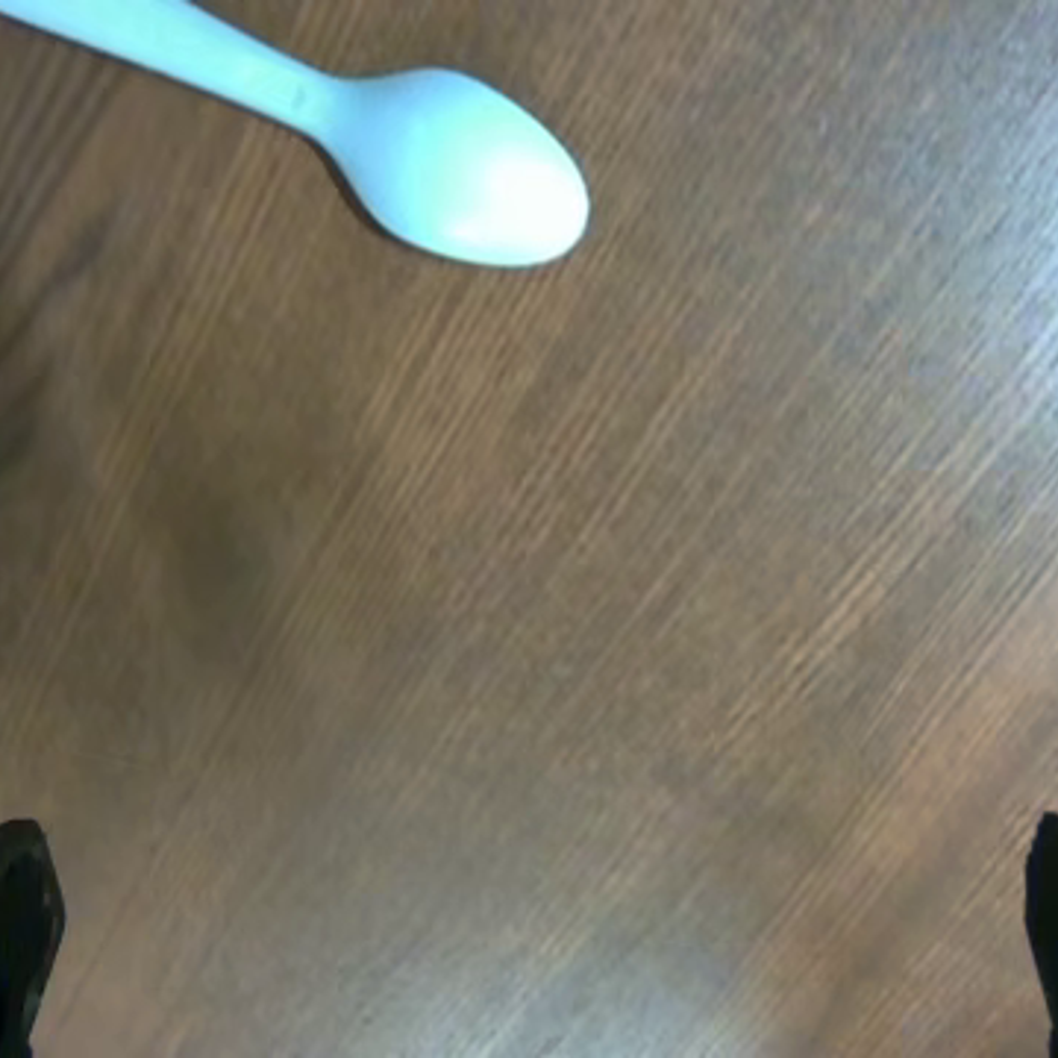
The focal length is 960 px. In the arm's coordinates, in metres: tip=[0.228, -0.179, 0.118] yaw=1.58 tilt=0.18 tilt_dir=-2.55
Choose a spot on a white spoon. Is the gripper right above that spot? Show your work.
White spoon: at (462, 177)
Going straight down, the gripper lands at: (577, 524)
Offset right in the picture ≈ -0.024 m
Offset up in the picture ≈ 0.073 m
Picture right, in the arm's axes = (cos(yaw), sin(yaw)) = (cos(1.58), sin(1.58)) = (-0.009, 1.000)
Picture up, in the arm's axes = (-sin(yaw), cos(yaw)) = (-1.000, -0.009)
Move = offset right × picture right + offset up × picture up = -0.024 × (-0.009, 1.000) + 0.073 × (-1.000, -0.009) = (-0.073, -0.025) m
New position = tip + move = (0.228, -0.179) + (-0.073, -0.025) = (0.155, -0.204) m
Distance to move = √((-0.073)² + (-0.025)²) = 0.077 m
Lined up (within 0.02 m)? 0.077 ≥ 0.02, so no
